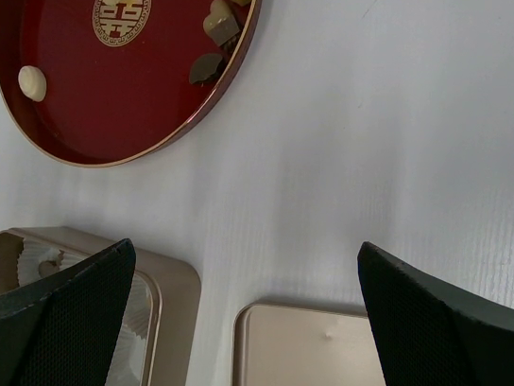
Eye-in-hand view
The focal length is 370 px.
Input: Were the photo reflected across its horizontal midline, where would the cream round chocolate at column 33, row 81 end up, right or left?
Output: left
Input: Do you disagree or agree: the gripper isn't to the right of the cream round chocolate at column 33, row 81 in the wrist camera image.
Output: disagree
